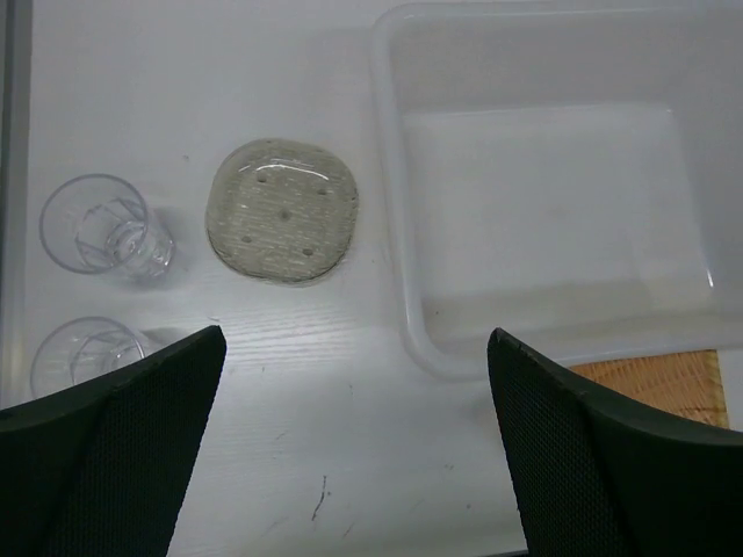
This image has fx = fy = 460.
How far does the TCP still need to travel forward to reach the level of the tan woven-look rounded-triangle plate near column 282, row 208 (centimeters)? 26.8 centimeters
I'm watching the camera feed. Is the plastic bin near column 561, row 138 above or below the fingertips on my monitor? Above
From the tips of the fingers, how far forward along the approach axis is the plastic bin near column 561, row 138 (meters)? 0.355 meters
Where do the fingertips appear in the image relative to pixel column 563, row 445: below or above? Above
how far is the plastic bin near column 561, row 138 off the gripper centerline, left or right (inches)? Right by 8.3 inches
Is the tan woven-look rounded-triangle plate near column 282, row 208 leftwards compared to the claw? Yes
